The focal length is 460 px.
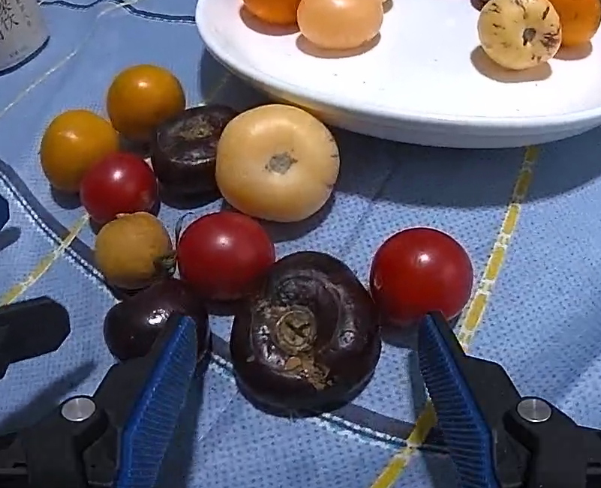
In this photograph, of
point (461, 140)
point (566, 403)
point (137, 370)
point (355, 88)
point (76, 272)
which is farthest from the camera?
point (355, 88)

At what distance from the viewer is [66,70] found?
0.273 m

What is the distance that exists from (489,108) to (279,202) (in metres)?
0.103

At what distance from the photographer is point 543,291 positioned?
14.0 cm

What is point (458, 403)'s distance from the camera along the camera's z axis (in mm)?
87

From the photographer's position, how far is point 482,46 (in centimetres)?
19.3

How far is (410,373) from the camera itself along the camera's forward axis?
0.132m

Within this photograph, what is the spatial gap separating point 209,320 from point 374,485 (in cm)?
7.5

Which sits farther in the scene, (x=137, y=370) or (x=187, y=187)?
(x=187, y=187)

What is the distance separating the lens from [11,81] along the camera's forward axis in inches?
11.32

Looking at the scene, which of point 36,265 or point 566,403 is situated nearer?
point 566,403

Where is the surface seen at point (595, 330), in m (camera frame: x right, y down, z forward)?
(0.095, 0.030, 0.126)

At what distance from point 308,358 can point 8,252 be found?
0.150 metres

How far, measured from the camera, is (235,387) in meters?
0.137

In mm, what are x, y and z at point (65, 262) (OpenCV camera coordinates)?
(-98, 9, 175)

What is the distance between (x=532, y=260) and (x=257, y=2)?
189 mm

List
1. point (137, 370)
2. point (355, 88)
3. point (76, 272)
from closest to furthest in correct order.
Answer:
point (137, 370), point (76, 272), point (355, 88)

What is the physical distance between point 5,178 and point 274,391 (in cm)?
19.5

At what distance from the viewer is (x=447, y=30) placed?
226 mm

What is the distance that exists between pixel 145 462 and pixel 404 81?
186 mm

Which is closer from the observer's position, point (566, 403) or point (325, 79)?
point (566, 403)

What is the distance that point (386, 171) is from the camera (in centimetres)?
18.0

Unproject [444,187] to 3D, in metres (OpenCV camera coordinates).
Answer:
(0.056, -0.021, 0.172)
